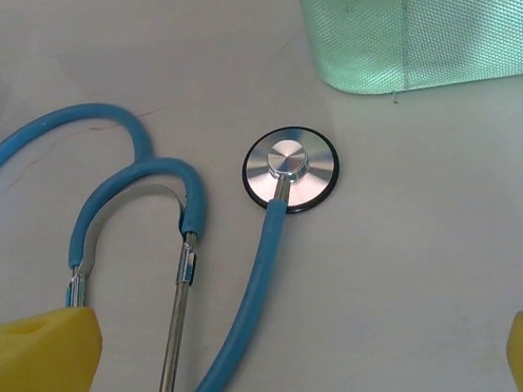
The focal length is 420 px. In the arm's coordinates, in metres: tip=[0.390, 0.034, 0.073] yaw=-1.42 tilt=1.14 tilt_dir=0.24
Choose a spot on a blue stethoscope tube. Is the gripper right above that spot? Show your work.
Blue stethoscope tube: at (210, 388)
Spot straight below the gripper: (337, 387)
Error right in the image ≈ -0.044 m
Error up in the image ≈ 0.001 m
Image right, in the arm's axes = (cos(yaw), sin(yaw)) = (cos(-1.42), sin(-1.42)) = (0.150, -0.989)
Image up, in the arm's axes = (-sin(yaw), cos(yaw)) = (0.989, 0.150)
Move = error right · image right + error up · image up = -0.044 · (0.150, -0.989) + 0.001 · (0.989, 0.150) = (-0.006, 0.044) m
Target = tip + move = (0.390, 0.034) + (-0.006, 0.044) = (0.384, 0.078) m
Length of the move = √((-0.006)² + 0.044²) = 0.044 m
Lined up (within 0.02 m)? 0.044 ≥ 0.02, so no
